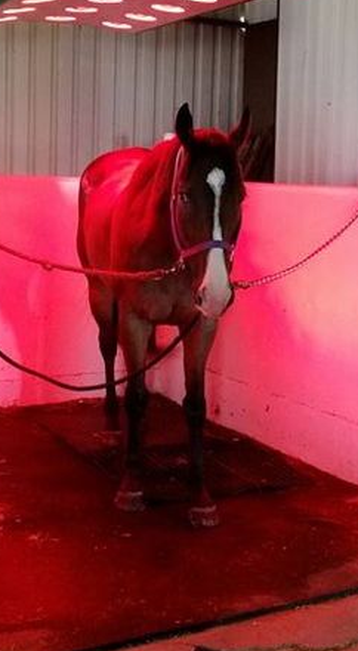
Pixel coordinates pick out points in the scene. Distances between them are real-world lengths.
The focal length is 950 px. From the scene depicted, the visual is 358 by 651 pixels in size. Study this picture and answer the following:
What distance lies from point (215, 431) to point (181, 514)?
1397 millimetres

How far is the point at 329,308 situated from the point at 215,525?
4.09 feet

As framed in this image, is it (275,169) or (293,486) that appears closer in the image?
(293,486)

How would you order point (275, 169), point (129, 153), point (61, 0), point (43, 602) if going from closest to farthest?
point (43, 602) < point (61, 0) < point (129, 153) < point (275, 169)

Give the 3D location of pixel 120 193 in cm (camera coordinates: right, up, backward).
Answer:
(-30, 67, -484)

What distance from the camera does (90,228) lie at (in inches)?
209

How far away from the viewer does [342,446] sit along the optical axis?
4647mm

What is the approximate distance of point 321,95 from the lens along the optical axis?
6.00 m

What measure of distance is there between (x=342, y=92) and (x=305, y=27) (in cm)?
65

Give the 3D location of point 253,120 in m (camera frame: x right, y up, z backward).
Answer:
(0.56, 1.55, -7.11)

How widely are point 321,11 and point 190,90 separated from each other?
1.47m

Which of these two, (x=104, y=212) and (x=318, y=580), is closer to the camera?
(x=318, y=580)

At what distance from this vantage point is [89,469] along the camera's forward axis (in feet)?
15.6

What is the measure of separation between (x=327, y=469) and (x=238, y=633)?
71.7 inches

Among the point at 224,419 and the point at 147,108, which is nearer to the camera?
the point at 224,419

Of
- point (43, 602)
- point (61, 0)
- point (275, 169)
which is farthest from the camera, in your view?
point (275, 169)

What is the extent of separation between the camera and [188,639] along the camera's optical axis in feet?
9.89

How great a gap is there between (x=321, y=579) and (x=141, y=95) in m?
4.43

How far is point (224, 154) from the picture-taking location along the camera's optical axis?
3.75m

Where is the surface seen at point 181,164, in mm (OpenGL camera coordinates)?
(9, 657, -3872)

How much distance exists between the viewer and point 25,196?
5883 millimetres

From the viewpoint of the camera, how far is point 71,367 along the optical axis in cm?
614

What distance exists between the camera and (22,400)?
19.7ft
